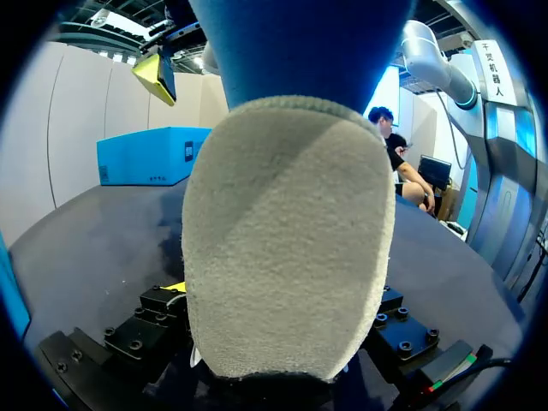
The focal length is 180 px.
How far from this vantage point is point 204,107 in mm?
2260

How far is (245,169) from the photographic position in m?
0.042

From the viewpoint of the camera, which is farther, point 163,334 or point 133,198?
point 133,198

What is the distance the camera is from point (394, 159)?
3.268ft

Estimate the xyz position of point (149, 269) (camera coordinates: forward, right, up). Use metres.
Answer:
(0.140, -0.119, -0.058)

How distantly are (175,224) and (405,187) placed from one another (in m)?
1.212

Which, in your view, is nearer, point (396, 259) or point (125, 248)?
point (125, 248)

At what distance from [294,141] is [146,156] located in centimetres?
45.0

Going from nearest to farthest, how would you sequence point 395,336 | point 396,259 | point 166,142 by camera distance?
1. point 395,336
2. point 396,259
3. point 166,142

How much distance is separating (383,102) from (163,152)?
1.854m

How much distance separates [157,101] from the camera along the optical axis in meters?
1.776

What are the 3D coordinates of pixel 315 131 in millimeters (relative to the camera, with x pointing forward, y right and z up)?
(39, 10, 19)

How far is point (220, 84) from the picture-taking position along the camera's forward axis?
6.805ft

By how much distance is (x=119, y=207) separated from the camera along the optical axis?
252 mm

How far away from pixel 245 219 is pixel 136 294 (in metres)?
0.145

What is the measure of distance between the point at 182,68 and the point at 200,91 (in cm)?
254.2

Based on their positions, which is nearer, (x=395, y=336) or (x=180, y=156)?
(x=395, y=336)

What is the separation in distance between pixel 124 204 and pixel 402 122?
106.32 inches

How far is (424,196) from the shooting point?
0.872 meters

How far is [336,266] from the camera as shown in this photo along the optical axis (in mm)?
41

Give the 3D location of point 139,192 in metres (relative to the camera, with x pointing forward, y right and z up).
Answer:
(0.335, -0.304, 0.040)

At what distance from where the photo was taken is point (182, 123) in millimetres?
2186

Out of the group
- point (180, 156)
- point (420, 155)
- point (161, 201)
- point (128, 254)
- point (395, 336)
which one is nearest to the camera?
point (395, 336)
